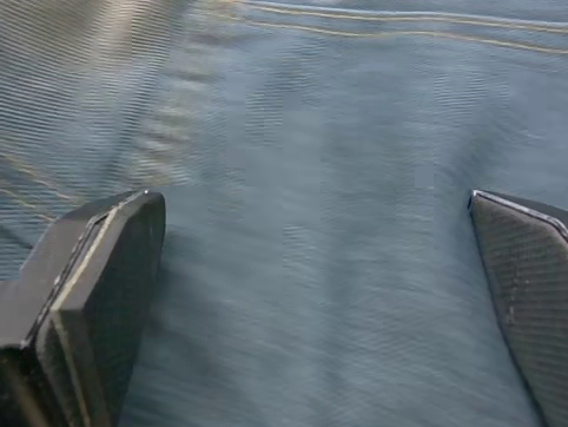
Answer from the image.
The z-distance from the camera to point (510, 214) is 8 cm.
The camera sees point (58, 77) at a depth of 11 cm.
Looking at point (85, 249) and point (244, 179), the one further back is point (244, 179).
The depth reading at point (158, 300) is 10 cm.
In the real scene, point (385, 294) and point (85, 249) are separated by 6 cm, point to point.
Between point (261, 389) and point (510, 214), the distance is 6 cm.
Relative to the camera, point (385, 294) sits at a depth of 9 cm.
